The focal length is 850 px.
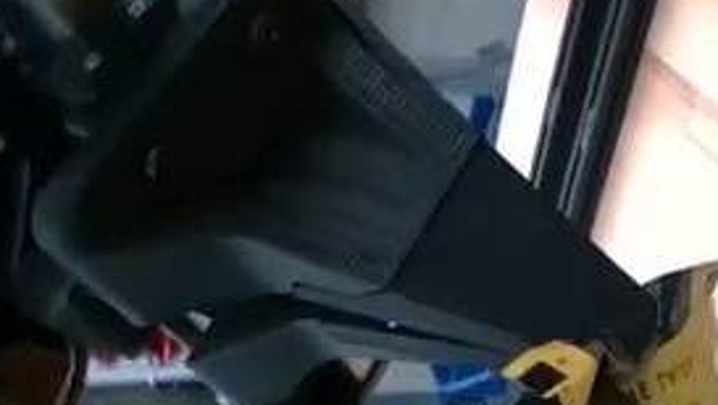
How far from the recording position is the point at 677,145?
0.47 meters

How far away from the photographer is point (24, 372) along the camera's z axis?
0.511 ft

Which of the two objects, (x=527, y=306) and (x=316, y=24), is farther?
(x=316, y=24)

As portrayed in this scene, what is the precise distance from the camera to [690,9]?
1.532 ft

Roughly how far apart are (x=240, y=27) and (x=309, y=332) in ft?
0.17

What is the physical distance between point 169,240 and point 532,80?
57.5cm

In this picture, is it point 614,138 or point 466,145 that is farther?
point 614,138

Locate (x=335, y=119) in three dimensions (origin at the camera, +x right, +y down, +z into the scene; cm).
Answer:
(-0.3, -1.3, 13.5)

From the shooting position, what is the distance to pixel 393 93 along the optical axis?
0.13m

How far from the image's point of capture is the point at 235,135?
13.2cm

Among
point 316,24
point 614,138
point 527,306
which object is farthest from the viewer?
point 614,138

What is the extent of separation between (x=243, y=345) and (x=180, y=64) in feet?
0.16

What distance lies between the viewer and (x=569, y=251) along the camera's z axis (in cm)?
11.9

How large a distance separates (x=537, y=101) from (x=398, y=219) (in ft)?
1.79

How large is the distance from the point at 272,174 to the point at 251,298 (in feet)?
0.08

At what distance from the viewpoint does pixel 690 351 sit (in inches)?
4.37

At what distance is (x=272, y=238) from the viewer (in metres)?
0.12

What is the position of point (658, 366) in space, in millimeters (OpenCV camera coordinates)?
(41, 22, 110)

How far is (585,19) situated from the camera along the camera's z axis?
1.810 ft

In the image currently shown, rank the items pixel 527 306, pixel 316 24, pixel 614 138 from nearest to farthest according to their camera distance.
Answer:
pixel 527 306
pixel 316 24
pixel 614 138

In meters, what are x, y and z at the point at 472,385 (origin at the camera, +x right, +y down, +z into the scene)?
(0.385, 0.617, 2.820)

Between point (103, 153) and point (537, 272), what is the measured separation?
0.197 feet
